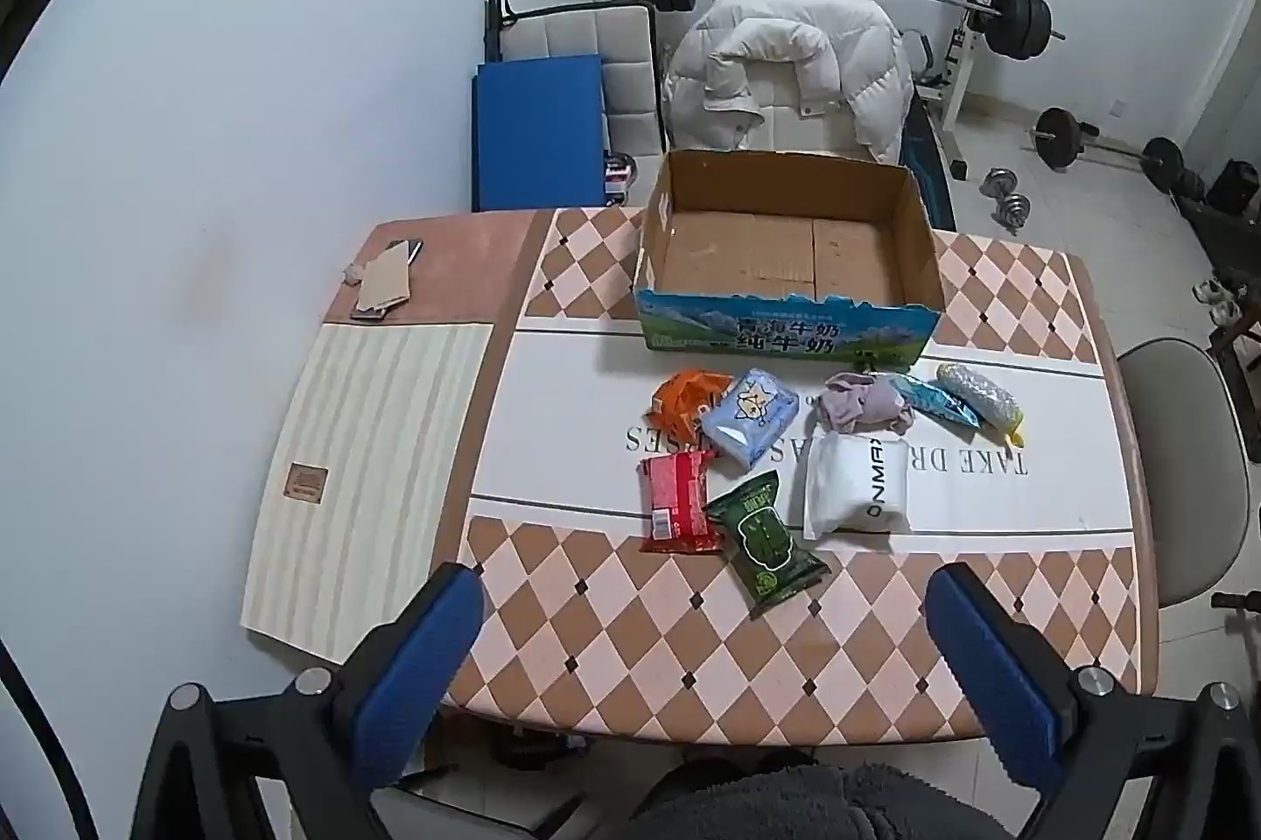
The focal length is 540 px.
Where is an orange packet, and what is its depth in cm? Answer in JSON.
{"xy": [683, 401], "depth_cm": 57.0}
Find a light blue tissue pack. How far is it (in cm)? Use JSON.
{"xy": [753, 418], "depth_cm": 57.2}
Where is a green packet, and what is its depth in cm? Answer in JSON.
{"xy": [770, 545], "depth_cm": 49.9}
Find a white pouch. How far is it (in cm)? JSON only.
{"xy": [858, 497], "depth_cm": 49.8}
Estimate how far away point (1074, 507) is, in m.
0.539
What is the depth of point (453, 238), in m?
0.749
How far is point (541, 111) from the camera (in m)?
1.038
